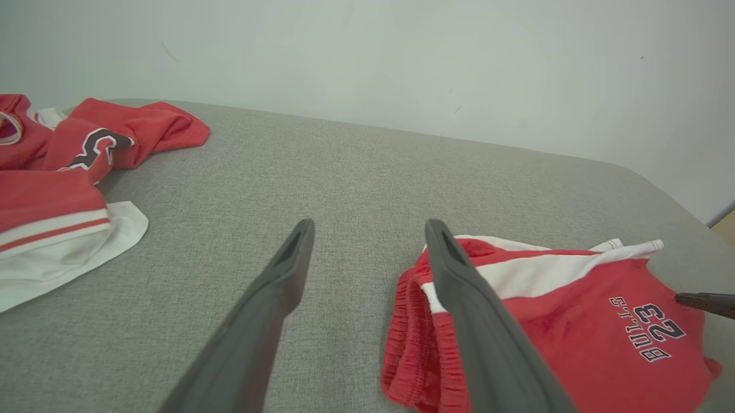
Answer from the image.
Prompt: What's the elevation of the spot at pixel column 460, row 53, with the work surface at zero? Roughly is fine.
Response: About 60mm

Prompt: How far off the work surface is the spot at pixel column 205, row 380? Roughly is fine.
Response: About 128mm

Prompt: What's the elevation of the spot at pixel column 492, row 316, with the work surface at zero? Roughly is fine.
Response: About 137mm

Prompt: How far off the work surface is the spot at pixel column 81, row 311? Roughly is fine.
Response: About 0mm

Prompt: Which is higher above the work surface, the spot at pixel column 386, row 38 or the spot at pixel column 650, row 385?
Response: The spot at pixel column 386, row 38

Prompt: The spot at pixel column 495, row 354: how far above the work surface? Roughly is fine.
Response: About 138mm

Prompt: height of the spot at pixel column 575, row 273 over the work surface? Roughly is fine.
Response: About 24mm

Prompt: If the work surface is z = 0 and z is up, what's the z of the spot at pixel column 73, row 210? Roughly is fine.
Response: About 38mm

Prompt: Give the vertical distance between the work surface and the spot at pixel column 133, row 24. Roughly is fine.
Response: About 27mm

